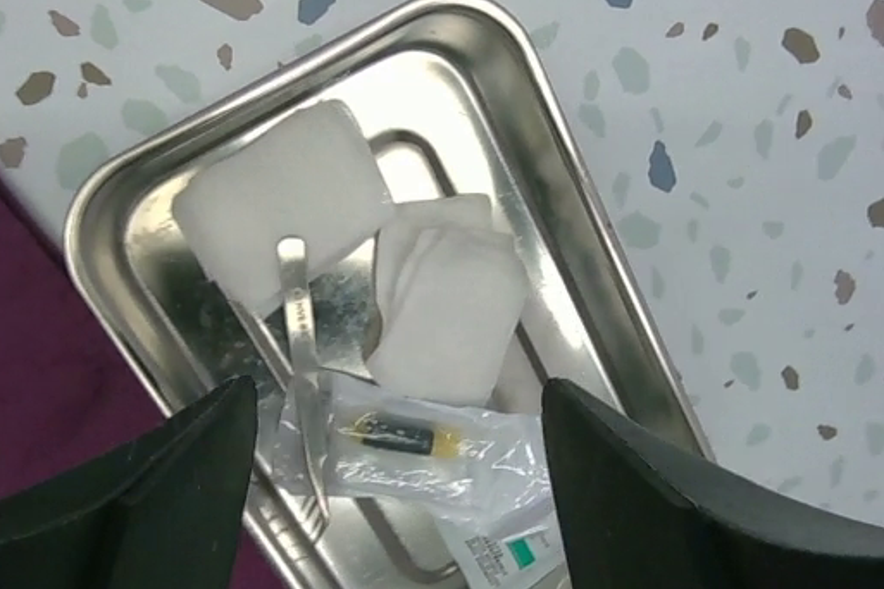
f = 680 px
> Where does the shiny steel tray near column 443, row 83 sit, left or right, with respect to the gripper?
Pretty sure it's right.
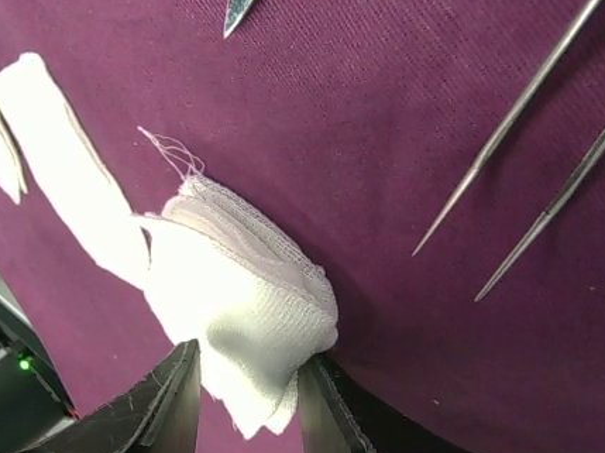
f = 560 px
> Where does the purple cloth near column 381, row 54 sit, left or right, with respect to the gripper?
Pretty sure it's right.
